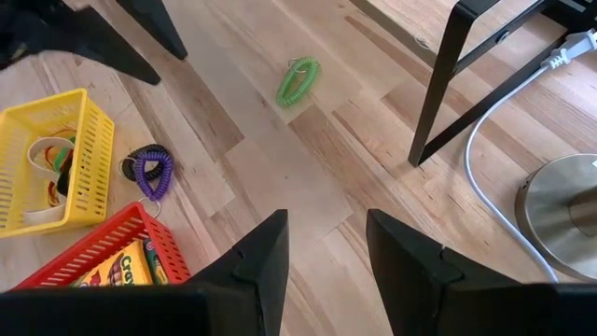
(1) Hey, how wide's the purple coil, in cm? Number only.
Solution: 3.7
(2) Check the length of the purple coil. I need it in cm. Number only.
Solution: 5.4
